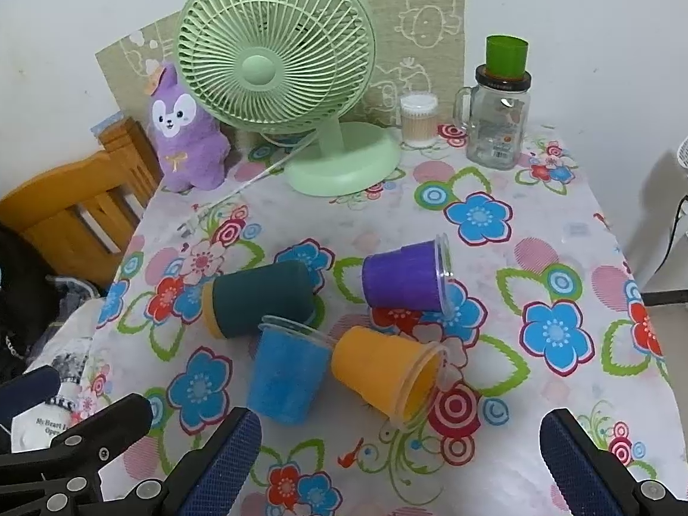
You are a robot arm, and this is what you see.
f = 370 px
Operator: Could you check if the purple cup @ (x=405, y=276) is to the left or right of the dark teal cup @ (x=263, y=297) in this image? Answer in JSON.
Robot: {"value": "right"}
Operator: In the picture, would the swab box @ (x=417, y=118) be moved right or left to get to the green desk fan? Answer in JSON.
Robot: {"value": "left"}
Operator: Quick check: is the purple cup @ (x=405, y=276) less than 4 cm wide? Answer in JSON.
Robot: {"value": false}
